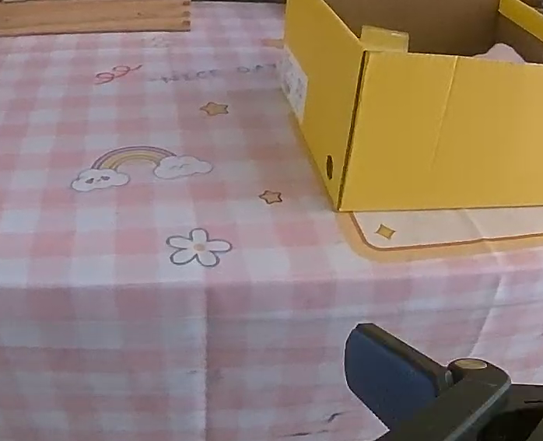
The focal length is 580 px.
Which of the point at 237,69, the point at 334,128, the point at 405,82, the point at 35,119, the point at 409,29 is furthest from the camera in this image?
the point at 237,69

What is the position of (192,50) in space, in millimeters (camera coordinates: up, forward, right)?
(188, 623, -84)

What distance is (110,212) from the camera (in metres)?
0.375

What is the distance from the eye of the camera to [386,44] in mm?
469

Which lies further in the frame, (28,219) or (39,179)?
(39,179)

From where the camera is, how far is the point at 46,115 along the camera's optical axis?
1.569 ft

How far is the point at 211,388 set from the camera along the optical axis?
389mm

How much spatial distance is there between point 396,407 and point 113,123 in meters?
0.410

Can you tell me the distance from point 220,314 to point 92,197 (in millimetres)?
124

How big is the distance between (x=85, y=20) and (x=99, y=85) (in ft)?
0.538

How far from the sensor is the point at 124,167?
16.53 inches

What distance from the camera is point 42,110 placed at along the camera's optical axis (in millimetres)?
485

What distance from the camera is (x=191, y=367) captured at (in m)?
0.373

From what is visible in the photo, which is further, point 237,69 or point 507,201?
point 237,69

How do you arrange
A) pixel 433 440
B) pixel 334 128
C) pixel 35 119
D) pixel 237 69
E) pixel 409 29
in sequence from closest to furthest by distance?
pixel 433 440 → pixel 334 128 → pixel 35 119 → pixel 409 29 → pixel 237 69

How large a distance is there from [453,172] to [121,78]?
33.2 centimetres

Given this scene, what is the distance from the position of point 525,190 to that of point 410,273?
0.136m

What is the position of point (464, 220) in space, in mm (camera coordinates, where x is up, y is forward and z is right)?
(-1, 409, 142)

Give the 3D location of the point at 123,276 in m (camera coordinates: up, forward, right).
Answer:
(-0.033, 0.329, -0.085)

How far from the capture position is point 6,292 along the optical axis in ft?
1.025

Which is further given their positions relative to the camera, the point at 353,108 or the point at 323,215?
the point at 323,215

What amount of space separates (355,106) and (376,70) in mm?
27

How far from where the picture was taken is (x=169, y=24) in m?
0.667
